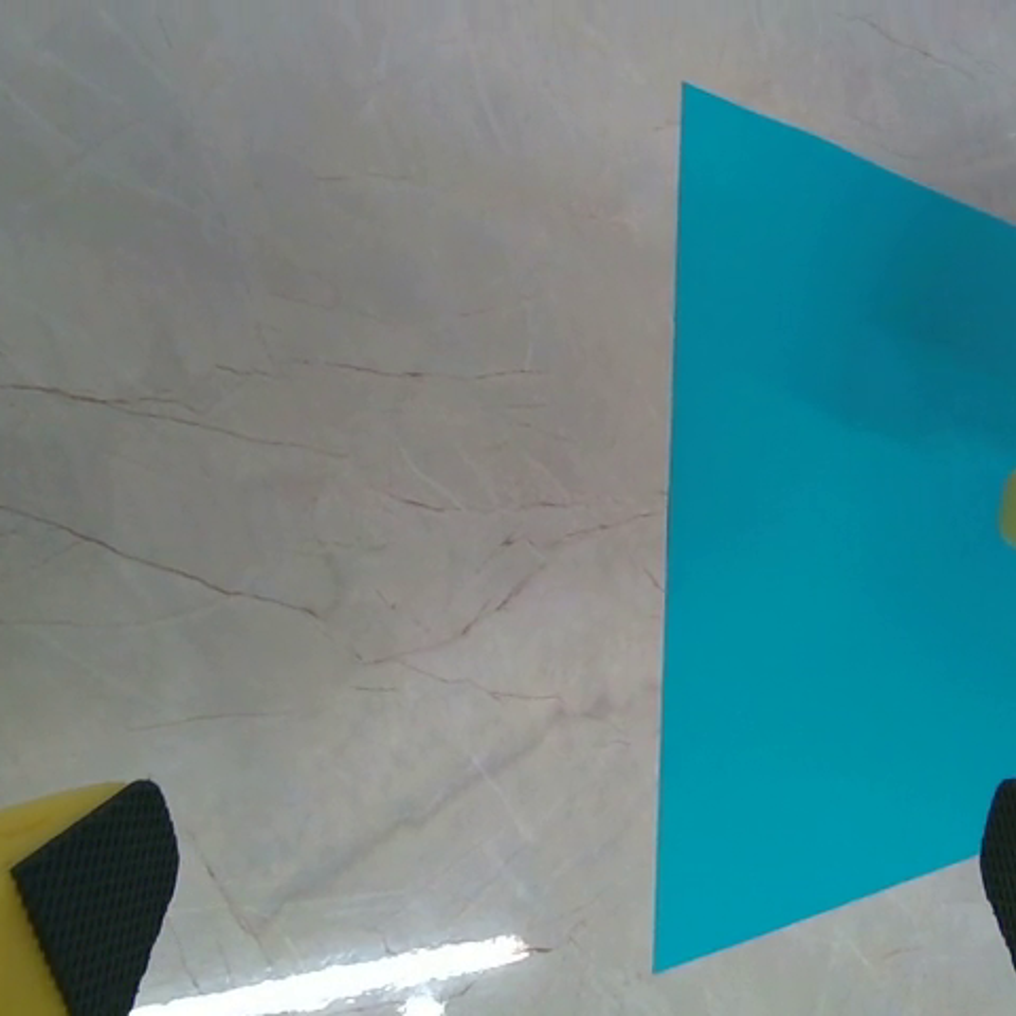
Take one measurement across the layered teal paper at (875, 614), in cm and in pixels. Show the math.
Physical size ≈ 19.6 cm
Opposite edges: (866, 894), (890, 173)
Size in the image = sqrt((890 - 866)^2 + (894 - 173)^2) = 721 px
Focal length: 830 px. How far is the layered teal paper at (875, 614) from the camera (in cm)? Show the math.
Distance from the camera = focal length * physical size / size in the image = 830 * 19.6 / 721 = 22.6 cm
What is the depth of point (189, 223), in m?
0.127
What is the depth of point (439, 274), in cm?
15.1
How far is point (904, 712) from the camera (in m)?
0.231
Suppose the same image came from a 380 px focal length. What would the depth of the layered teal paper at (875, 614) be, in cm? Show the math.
Distance from the camera = focal length * physical size / size in the image = 380 * 19.6 / 721 = 10.3 cm
